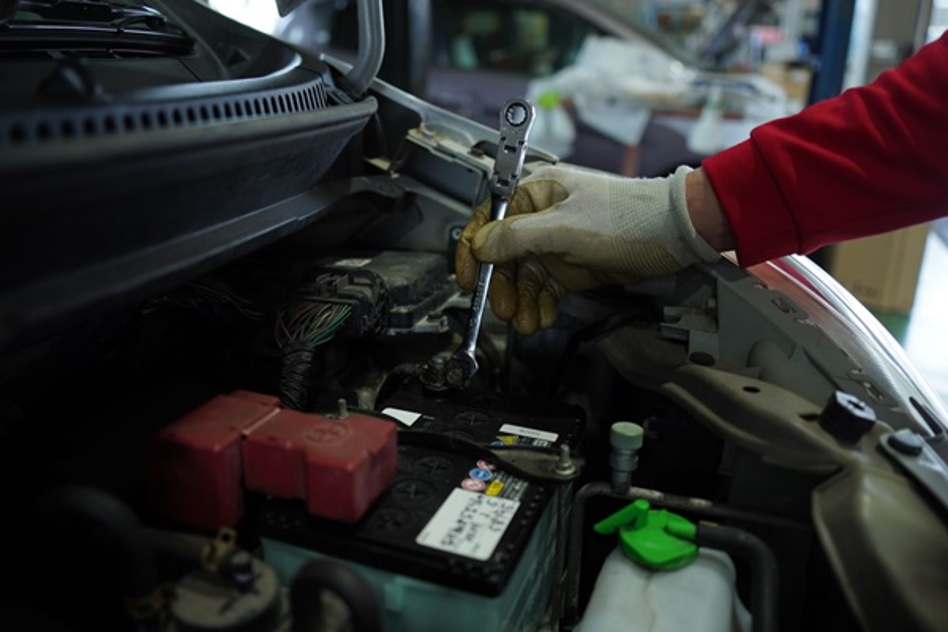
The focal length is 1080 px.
Which is closer: the red battery terminal cover at (267, 460), the sleeve cuff?
Answer:
the red battery terminal cover
What's the biggest dimension of the chrome wrench shaft?
Answer:
approx. 7.4 inches
What's the depth to the chrome wrench shaft?
Answer:
approx. 27.5 inches
